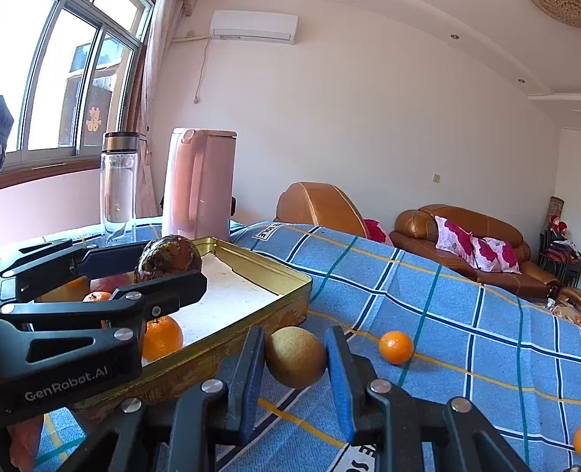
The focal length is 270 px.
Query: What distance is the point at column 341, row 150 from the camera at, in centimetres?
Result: 246.8
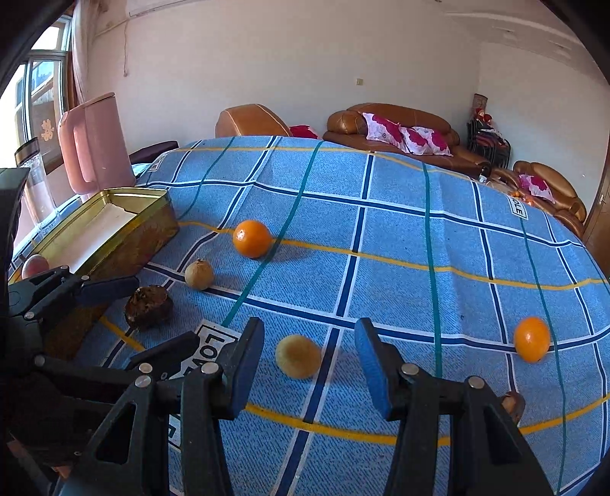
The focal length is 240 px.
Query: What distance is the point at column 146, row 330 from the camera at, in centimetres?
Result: 14.9
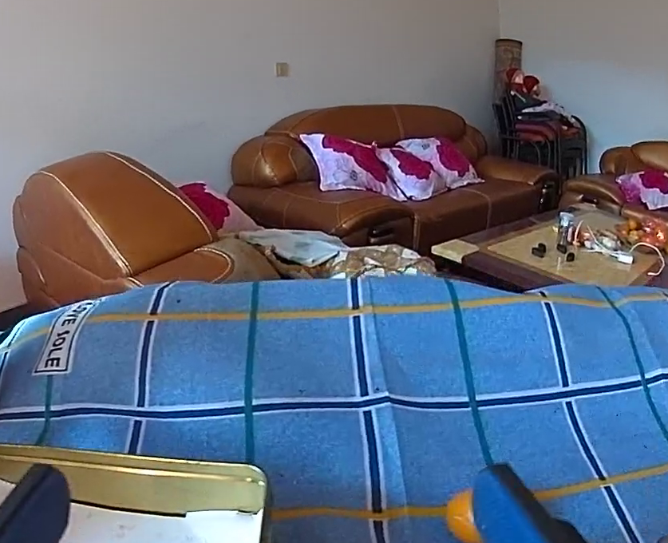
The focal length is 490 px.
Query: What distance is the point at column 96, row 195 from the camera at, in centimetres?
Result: 114.7
